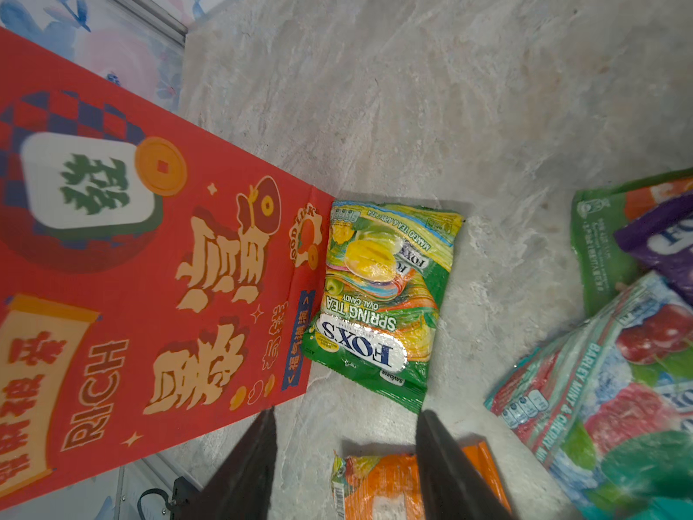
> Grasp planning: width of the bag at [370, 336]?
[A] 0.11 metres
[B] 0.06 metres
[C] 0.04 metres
A
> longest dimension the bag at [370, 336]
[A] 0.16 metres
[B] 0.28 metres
A
